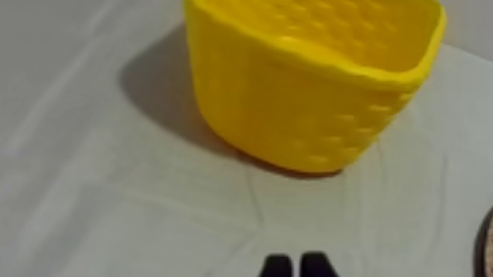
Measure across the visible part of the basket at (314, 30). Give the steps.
True span ≈ 17.2 cm
Opposite edges: (185, 10), (410, 97)
Span in pixels = √((410 − 185)² + (97 − 10)²) = 241 px
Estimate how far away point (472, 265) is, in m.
0.40
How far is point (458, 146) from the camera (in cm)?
51.3
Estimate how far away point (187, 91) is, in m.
0.46
